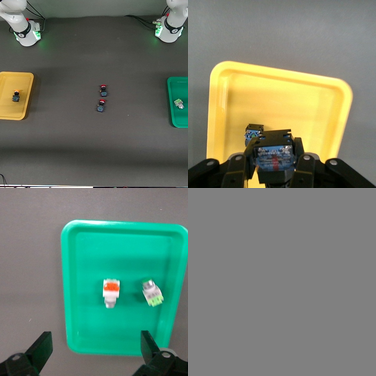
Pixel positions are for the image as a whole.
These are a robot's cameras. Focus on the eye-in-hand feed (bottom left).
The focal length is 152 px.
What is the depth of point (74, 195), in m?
0.302
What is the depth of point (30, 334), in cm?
41.9
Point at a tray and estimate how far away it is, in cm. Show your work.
Pixel: (86, 258)
Edge pixels: (63, 286), (180, 291)
Apparent size = √((180 - 63)² + (291 - 286)²) = 117 px
True size ≈ 26.4 cm
Distance = focal length × true size / apparent size = 152 × 26.4 / 117 = 34.3 cm
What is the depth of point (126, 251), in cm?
33.9
